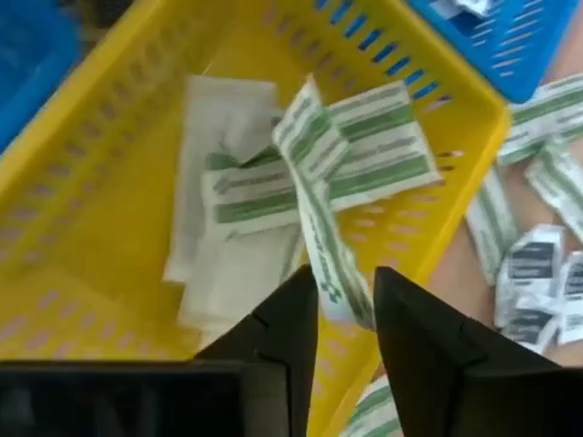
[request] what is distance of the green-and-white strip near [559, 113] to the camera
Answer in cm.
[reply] 22.5 centimeters
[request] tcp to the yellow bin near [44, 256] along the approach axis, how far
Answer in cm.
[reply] 2.2 centimeters
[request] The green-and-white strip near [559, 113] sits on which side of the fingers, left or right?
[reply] right
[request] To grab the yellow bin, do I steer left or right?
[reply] left
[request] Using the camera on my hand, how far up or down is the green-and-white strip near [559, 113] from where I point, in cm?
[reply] up: 3.7 centimeters
